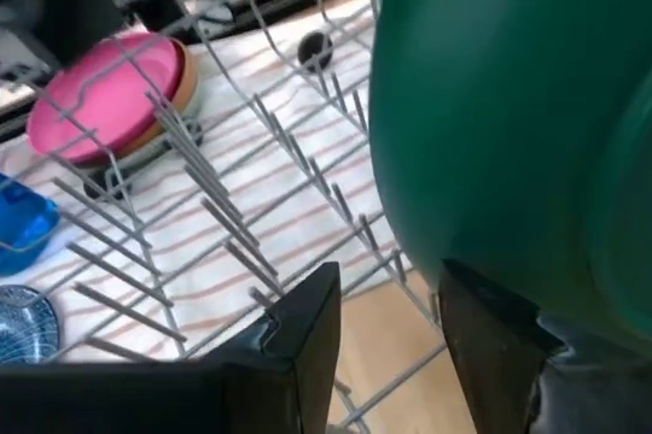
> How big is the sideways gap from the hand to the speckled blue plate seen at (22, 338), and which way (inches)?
Left by 11.8 in
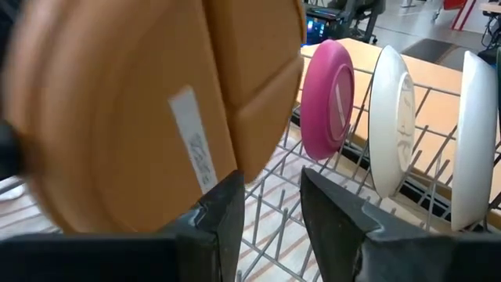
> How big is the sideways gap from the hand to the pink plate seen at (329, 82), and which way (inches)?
Right by 3.8 in
